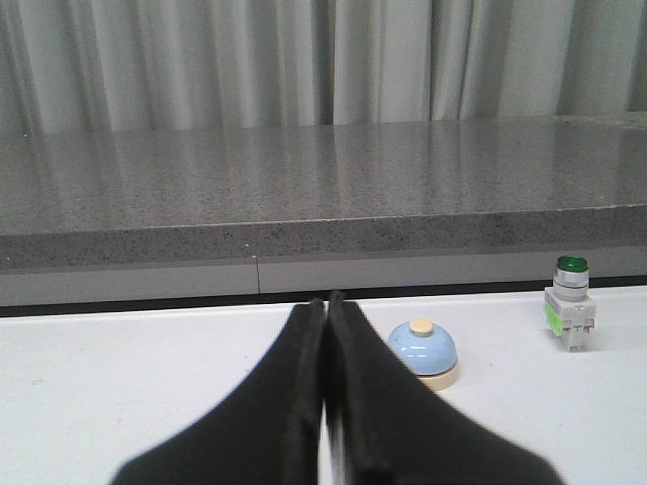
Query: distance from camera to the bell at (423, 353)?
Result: The bell at (423, 353) is at a depth of 406 mm.
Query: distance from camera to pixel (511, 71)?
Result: Pixel (511, 71) is at a depth of 1116 mm.
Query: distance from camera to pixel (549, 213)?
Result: Pixel (549, 213) is at a depth of 512 mm.
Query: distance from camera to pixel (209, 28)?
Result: Pixel (209, 28) is at a depth of 1065 mm.
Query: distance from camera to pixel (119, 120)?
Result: Pixel (119, 120) is at a depth of 1112 mm.
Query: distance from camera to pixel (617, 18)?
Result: Pixel (617, 18) is at a depth of 1083 mm.
